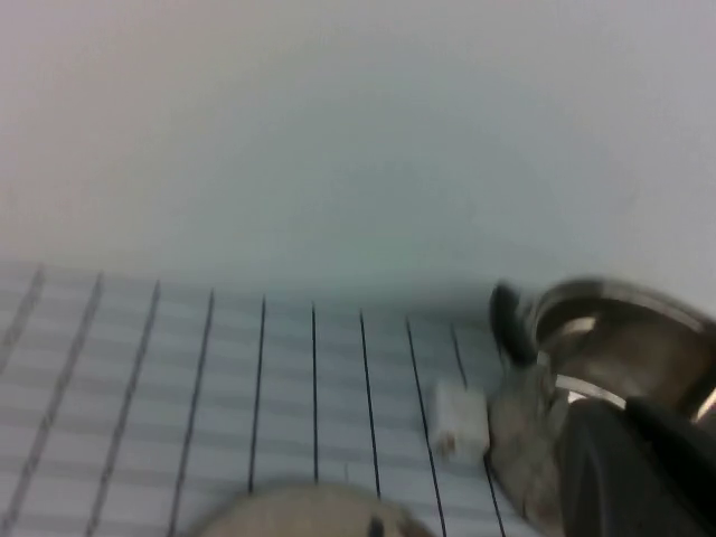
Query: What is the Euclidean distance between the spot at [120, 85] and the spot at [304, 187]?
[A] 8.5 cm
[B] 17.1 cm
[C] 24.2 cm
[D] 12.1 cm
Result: B
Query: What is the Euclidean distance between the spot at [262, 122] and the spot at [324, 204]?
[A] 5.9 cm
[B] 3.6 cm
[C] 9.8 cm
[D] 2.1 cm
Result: C
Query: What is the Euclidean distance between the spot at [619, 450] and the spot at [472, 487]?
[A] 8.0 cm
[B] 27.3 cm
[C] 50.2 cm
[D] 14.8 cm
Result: C
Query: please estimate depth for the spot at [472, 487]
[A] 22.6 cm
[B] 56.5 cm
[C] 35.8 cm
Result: B
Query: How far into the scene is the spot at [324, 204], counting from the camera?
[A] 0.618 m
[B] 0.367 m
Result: A
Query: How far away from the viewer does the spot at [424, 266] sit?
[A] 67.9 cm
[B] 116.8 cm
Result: A
